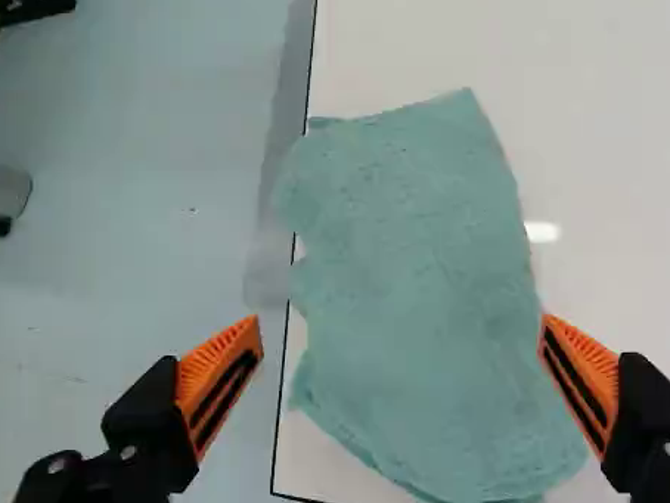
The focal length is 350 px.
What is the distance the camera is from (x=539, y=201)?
206 mm

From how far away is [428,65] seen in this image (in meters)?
0.253

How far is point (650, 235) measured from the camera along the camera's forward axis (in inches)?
7.00

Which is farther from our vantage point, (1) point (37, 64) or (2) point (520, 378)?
(1) point (37, 64)

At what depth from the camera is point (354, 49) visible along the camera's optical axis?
281mm

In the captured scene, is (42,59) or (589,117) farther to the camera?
(42,59)

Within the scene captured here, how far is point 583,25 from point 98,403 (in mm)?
1637

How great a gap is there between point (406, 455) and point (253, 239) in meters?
1.088

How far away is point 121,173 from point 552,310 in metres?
1.665

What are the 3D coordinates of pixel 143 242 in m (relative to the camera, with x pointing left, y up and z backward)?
(0.678, 0.034, -1.411)

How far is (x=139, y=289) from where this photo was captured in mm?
1376

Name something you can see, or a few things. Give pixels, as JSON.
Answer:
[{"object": "green towel", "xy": [419, 291]}]

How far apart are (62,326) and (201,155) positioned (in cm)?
82.1

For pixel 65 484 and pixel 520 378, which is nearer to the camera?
pixel 65 484

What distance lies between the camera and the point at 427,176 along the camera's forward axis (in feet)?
0.713

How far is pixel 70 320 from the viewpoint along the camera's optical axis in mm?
1478

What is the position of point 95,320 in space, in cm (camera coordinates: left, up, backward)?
(84.7, -24.8, -143.0)

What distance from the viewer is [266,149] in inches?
50.14
